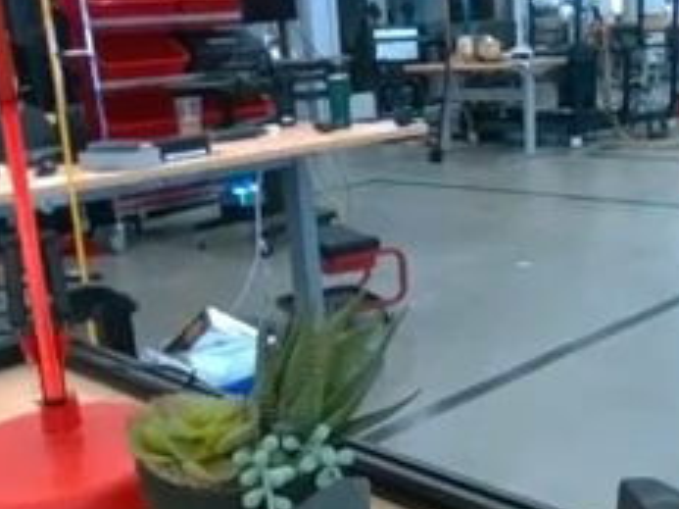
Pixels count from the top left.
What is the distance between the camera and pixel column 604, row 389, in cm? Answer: Approximately 271.3 cm.
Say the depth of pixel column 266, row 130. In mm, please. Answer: Roughly 3325 mm.
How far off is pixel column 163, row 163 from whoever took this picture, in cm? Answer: Approximately 269.8 cm.
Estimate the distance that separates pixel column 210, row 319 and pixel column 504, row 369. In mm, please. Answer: Around 918 mm.
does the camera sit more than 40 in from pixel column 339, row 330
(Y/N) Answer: N
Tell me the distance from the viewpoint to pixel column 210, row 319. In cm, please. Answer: Approximately 292.5 cm.
